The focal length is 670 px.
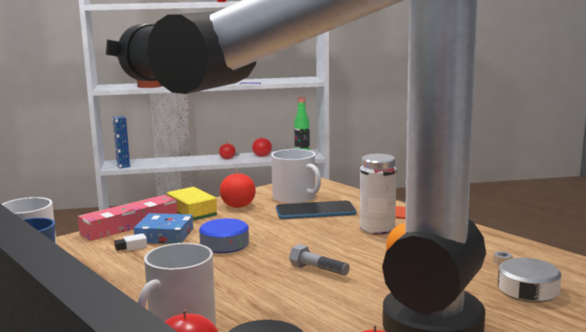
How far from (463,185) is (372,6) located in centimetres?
23.4

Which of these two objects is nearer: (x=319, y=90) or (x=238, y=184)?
(x=238, y=184)

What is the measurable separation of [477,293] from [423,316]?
0.172 meters

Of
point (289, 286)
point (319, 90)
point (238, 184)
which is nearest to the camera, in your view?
point (289, 286)

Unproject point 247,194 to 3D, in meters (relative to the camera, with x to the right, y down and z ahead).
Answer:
(-0.091, 0.055, 1.323)

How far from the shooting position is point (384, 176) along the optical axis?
3.803 feet

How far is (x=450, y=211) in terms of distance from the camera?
0.787 m

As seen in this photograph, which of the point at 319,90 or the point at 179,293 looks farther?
the point at 319,90

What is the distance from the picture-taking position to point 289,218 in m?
1.280

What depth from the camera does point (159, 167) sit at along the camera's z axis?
247.3 cm

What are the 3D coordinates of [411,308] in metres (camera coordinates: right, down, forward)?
(0.144, 0.174, 0.815)

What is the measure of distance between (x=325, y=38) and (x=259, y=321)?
1.891 metres

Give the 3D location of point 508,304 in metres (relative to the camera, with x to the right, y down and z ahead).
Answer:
(0.298, 0.192, 0.926)

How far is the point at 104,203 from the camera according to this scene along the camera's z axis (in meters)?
2.500

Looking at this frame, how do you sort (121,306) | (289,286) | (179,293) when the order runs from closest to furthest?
(121,306) < (179,293) < (289,286)

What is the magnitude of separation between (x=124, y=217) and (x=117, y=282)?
226mm

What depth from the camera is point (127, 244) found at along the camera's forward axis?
1.133 metres

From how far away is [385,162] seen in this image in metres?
1.156

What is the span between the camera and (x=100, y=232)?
119.6 centimetres

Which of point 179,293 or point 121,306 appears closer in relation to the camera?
point 121,306

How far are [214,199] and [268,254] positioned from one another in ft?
0.753

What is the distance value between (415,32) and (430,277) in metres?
0.286

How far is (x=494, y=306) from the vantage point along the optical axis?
92.2cm
